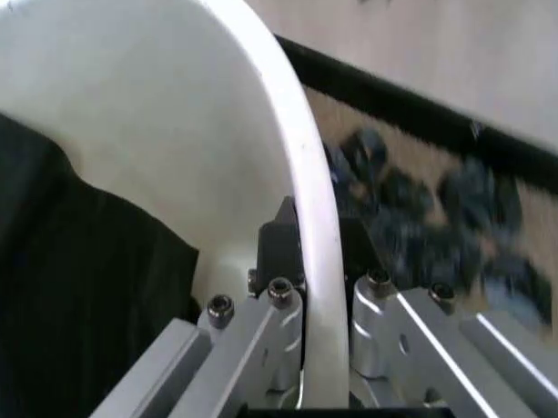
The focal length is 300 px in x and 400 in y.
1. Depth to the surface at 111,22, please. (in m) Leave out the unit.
0.160
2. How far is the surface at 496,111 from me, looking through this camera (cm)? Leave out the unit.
33.1
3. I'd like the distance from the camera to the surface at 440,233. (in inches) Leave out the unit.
14.1
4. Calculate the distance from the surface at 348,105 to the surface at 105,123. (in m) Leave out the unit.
0.327
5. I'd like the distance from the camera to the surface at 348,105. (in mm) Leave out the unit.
432
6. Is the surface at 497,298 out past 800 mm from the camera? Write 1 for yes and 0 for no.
0
